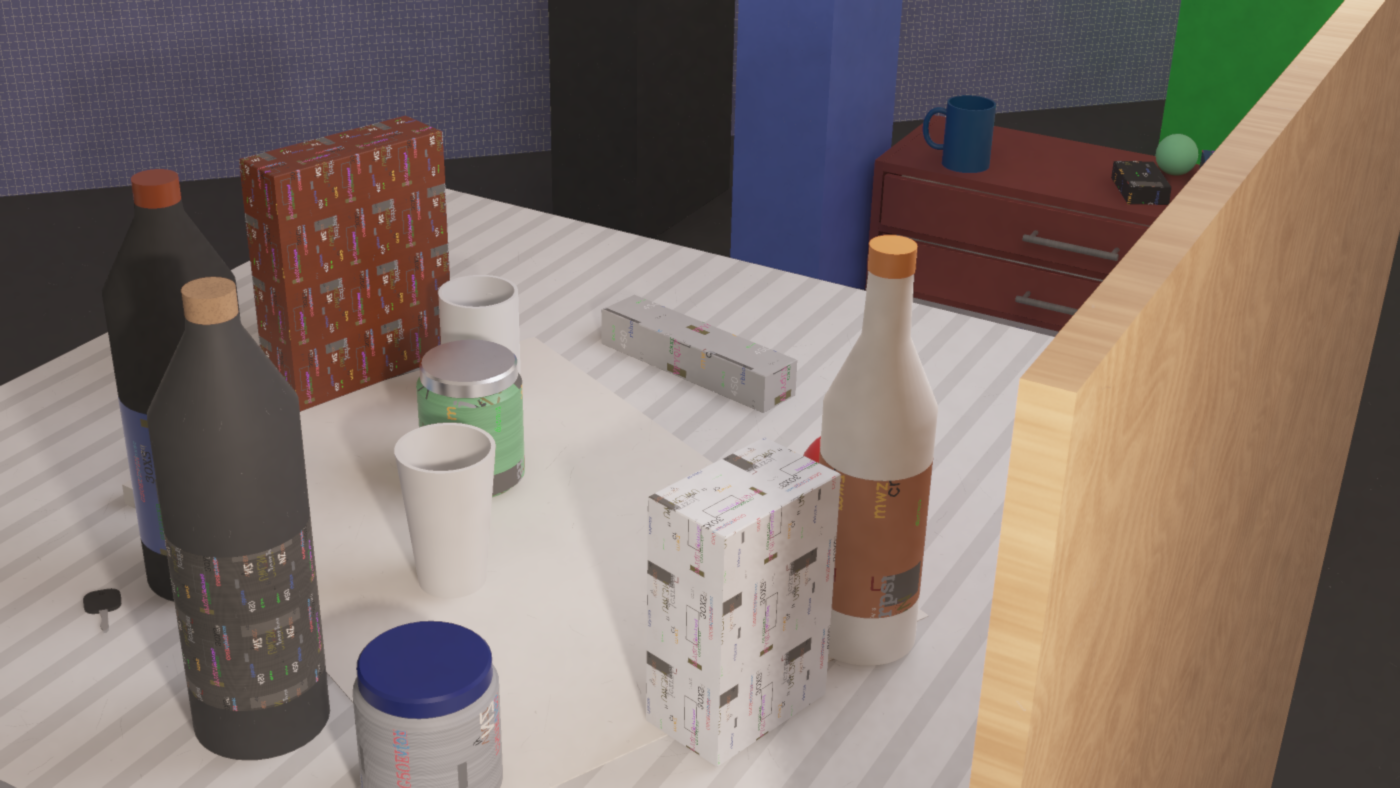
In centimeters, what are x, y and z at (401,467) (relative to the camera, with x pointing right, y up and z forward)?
(-20.9, -5.2, 121.1)

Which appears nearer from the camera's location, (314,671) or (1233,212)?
(1233,212)

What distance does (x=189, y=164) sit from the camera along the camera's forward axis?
163.77 inches

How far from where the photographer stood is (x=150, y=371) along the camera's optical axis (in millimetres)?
1157

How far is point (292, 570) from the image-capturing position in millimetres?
1055

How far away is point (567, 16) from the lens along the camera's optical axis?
3694mm

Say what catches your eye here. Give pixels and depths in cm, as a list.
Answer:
- box [700, 353]: 154.2 cm
- key [102, 604]: 124.0 cm

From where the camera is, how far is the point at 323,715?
112.7 cm

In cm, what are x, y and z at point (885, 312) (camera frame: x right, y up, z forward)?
(11.8, 5.2, 109.6)

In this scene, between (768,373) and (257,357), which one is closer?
(257,357)

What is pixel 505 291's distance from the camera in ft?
4.935

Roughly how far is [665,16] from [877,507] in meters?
2.729

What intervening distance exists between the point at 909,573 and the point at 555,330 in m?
0.584

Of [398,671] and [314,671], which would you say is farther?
[314,671]

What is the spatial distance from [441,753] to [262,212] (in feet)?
1.921

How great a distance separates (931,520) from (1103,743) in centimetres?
57.5

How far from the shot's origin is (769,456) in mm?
1103

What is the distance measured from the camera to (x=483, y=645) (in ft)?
3.438
